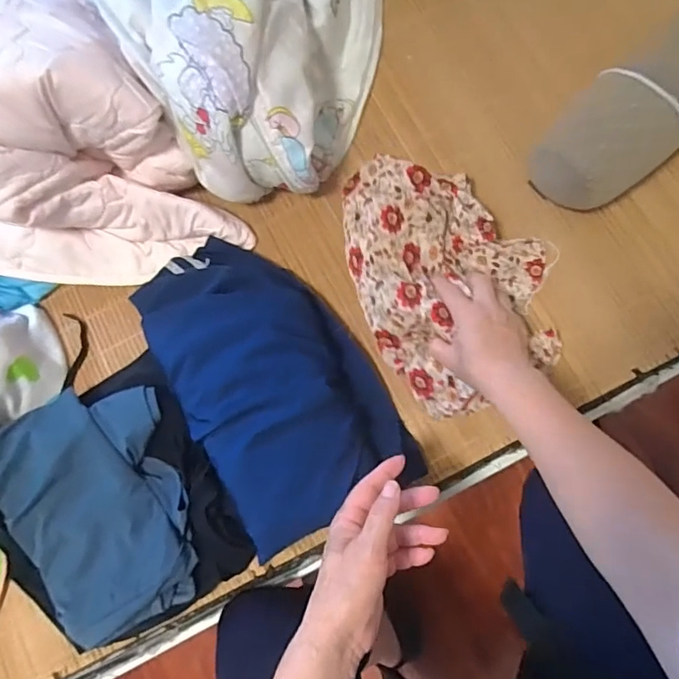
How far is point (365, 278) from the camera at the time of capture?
0.565m

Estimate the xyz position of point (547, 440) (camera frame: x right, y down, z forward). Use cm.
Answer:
(17.3, 8.4, 43.8)

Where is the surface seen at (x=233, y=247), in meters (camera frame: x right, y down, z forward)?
(-0.130, -0.113, 0.643)

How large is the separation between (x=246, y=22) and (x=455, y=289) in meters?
0.335

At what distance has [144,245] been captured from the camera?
0.647 metres

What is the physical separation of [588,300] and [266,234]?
0.387 meters

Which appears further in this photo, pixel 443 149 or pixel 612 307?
pixel 443 149

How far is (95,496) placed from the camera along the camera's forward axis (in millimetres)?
572

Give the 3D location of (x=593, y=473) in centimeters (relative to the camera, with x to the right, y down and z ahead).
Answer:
(19.7, 10.4, 40.8)

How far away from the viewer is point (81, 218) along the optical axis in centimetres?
59.9

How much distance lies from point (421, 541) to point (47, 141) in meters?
0.517

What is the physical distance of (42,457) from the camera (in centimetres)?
56.9

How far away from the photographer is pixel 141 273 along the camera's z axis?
2.136ft

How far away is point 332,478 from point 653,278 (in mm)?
419

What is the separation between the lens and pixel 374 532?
0.397 metres

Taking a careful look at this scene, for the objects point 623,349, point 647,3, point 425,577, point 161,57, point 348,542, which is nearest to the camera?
point 348,542

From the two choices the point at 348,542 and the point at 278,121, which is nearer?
the point at 348,542

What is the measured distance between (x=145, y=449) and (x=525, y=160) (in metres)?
0.552

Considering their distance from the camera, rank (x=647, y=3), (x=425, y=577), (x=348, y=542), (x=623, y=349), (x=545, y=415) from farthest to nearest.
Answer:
(x=425, y=577)
(x=647, y=3)
(x=623, y=349)
(x=545, y=415)
(x=348, y=542)

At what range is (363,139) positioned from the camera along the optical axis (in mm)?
658

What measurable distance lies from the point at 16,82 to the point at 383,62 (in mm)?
419

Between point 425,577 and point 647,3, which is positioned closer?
point 647,3

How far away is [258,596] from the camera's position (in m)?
0.590
